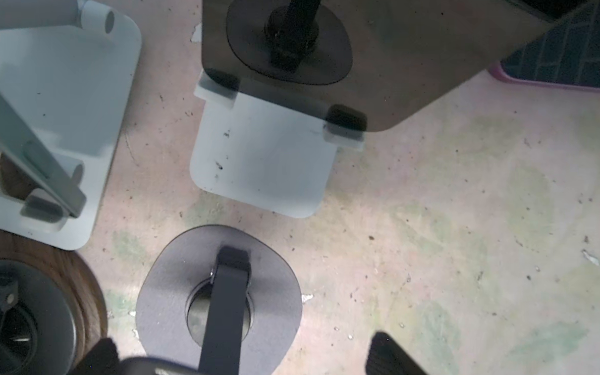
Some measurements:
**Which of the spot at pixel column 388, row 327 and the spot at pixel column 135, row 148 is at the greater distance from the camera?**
spot at pixel column 388, row 327

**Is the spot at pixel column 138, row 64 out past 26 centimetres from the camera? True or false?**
false

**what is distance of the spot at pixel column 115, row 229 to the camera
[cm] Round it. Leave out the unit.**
16

